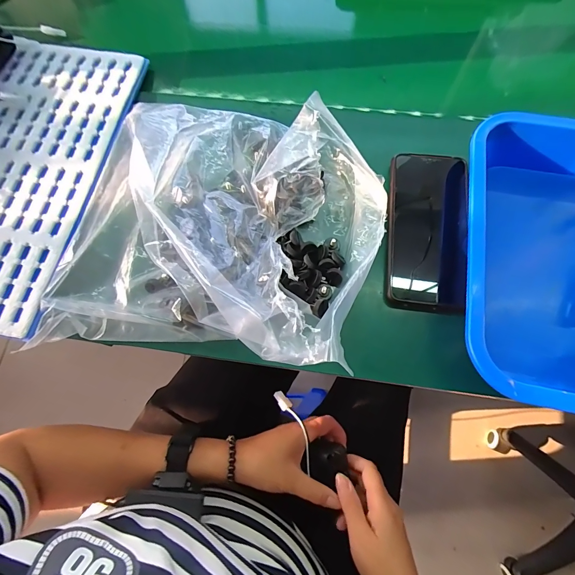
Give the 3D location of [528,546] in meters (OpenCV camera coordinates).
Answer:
(0.633, 0.681, 0.849)

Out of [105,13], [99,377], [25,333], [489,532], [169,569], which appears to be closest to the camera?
[169,569]

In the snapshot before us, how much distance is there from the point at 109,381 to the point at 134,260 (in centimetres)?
153.6

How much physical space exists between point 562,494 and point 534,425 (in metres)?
0.179

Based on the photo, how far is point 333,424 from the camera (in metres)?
0.389

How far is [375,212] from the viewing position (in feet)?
1.030

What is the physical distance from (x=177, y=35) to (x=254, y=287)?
33.20 inches

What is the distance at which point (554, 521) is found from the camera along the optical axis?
87.0 centimetres

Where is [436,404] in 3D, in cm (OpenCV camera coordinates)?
(44.8, 35.2, 96.9)

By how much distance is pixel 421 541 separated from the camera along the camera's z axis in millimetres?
885

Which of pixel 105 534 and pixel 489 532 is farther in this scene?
pixel 489 532

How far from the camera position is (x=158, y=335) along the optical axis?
0.990 feet

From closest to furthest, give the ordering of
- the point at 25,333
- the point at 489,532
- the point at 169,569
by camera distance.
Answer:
the point at 169,569 < the point at 25,333 < the point at 489,532

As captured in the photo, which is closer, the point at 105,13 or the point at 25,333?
the point at 25,333

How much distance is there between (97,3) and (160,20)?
0.148m

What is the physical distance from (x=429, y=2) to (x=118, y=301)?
65.9 cm

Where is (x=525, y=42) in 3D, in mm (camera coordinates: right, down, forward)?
(400, -413, 545)

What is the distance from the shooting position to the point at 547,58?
559 millimetres

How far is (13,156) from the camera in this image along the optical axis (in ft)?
1.158

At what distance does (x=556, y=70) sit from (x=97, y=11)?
852 millimetres

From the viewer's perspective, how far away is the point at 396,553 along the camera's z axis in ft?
1.013

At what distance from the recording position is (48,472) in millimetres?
313

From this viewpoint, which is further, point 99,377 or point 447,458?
point 99,377
